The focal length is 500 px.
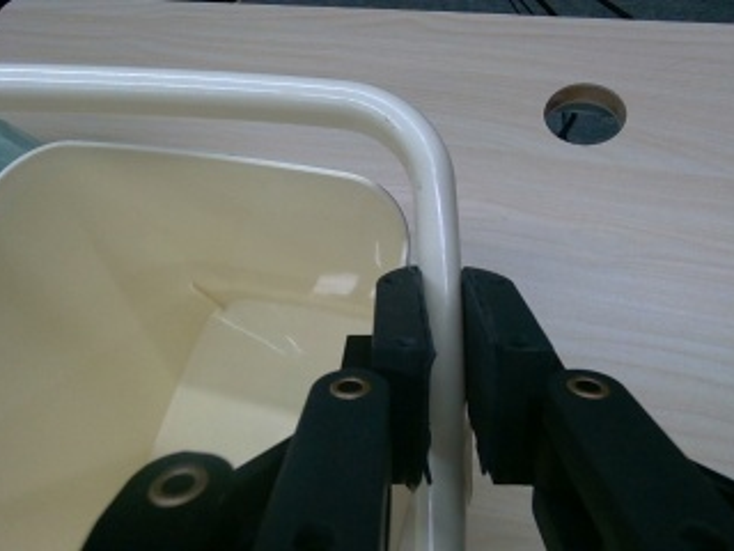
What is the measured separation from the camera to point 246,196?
7.61 inches

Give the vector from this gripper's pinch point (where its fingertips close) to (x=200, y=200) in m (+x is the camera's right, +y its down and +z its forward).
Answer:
(-0.083, -0.037, 0.094)

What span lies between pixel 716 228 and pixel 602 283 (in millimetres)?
71

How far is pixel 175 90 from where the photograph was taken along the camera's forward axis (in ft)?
0.388

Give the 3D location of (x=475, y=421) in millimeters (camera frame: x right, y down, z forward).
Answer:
(19, 25, 85)

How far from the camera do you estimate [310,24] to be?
39.8cm

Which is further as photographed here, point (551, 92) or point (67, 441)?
point (551, 92)

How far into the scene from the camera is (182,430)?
10.96 inches

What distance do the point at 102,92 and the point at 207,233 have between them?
11.2 cm

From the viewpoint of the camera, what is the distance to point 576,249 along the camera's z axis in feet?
0.897

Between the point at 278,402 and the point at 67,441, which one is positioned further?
the point at 278,402

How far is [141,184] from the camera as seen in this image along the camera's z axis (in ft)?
0.665

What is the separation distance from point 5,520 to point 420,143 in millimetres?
223

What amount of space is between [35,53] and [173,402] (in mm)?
371

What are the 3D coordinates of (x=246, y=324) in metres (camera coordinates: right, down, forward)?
(-0.070, 0.029, 0.295)

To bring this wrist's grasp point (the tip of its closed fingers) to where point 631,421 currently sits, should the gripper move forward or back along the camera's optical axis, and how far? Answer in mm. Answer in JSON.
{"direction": "back", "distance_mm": 51}

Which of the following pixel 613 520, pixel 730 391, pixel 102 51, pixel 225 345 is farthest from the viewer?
pixel 102 51

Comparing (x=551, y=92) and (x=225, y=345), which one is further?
(x=551, y=92)

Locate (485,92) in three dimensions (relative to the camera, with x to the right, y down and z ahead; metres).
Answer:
(0.080, -0.124, 0.332)

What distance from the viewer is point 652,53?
315 millimetres

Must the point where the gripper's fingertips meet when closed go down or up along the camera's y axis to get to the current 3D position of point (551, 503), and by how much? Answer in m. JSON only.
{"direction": "down", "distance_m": 0.026}

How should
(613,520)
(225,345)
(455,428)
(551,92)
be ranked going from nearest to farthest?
(613,520), (455,428), (225,345), (551,92)

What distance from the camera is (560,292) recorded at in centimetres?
26.5

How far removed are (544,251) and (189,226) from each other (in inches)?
7.35

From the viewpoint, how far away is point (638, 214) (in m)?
0.273

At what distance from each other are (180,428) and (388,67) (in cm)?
27.4

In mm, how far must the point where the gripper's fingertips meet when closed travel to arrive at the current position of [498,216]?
196
